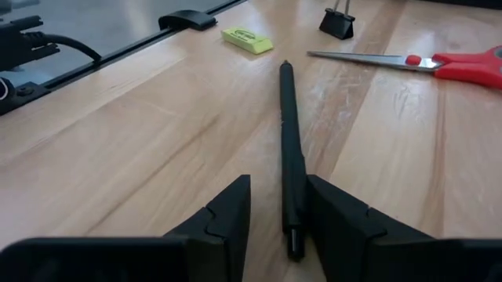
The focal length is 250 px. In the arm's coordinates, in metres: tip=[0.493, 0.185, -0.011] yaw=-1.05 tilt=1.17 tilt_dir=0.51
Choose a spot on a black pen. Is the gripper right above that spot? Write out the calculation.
Black pen: pixel (289, 165)
Spot straight below the gripper: (275, 192)
Error right in the image ≈ 0.006 m
Error up in the image ≈ 0.009 m
Image right, in the arm's axes = (cos(yaw), sin(yaw)) = (cos(-1.05), sin(-1.05)) = (0.498, -0.867)
Image up, in the arm's axes = (-sin(yaw), cos(yaw)) = (0.867, 0.498)
Move = error right · image right + error up · image up = 0.006 · (0.498, -0.867) + 0.009 · (0.867, 0.498) = (0.011, -0.001) m
Goal = tip + move = (0.493, 0.185) + (0.011, -0.001) = (0.504, 0.184) m
Length of the move = √(0.011² + (-0.001)²) = 0.011 m
Lined up (within 0.02 m)? 0.011 < 0.02, so yes
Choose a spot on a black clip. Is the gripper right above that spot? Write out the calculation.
Black clip: pixel (337, 23)
Spot straight below the gripper: (275, 192)
Error right in the image ≈ 0.071 m
Error up in the image ≈ 0.183 m
Image right, in the arm's axes = (cos(yaw), sin(yaw)) = (cos(-1.05), sin(-1.05)) = (0.498, -0.867)
Image up, in the arm's axes = (-sin(yaw), cos(yaw)) = (0.867, 0.498)
Move = error right · image right + error up · image up = 0.071 · (0.498, -0.867) + 0.183 · (0.867, 0.498) = (0.194, 0.030) m
Goal = tip + move = (0.493, 0.185) + (0.194, 0.030) = (0.687, 0.215) m
Length of the move = √(0.194² + 0.030²) = 0.196 m
Lined up (within 0.02 m)? 0.196 ≥ 0.02, so no
